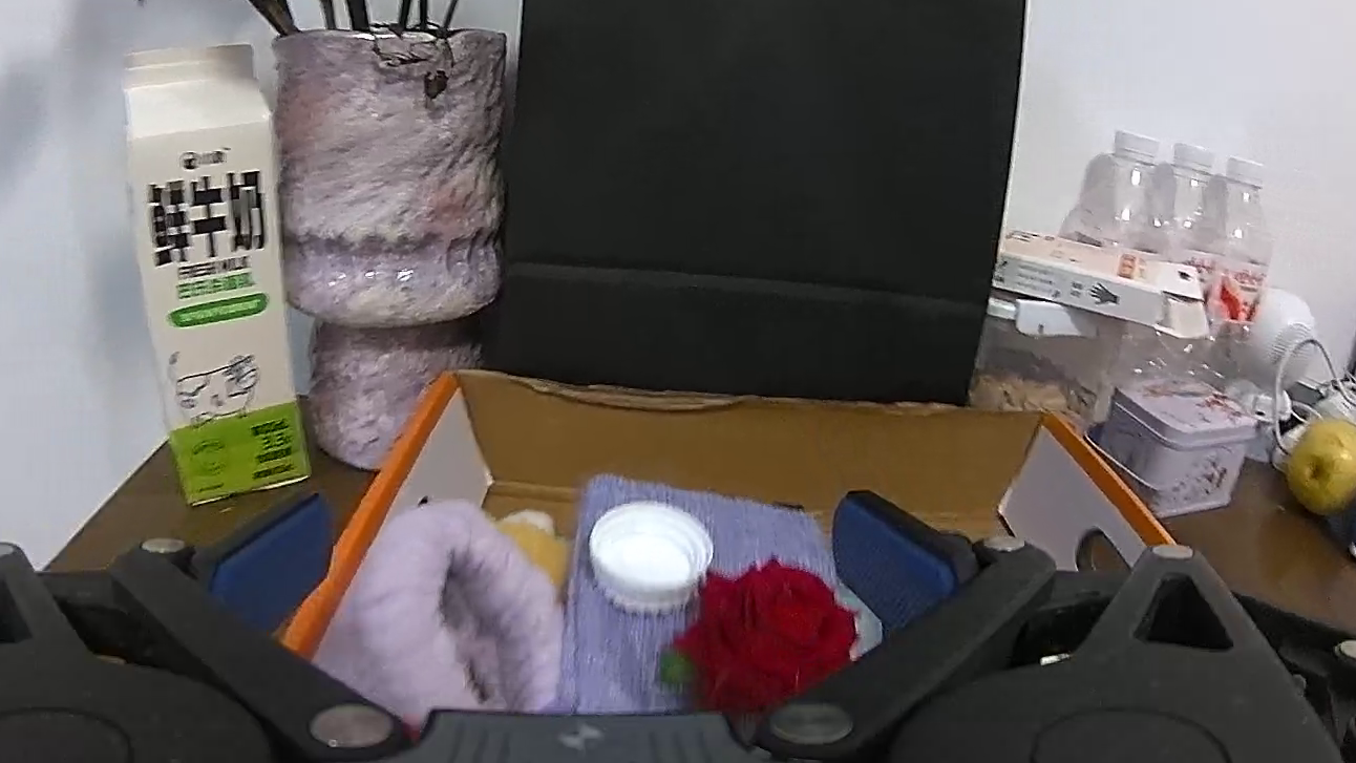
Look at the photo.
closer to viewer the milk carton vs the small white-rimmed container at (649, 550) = small white-rimmed container
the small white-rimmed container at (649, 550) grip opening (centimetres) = 4
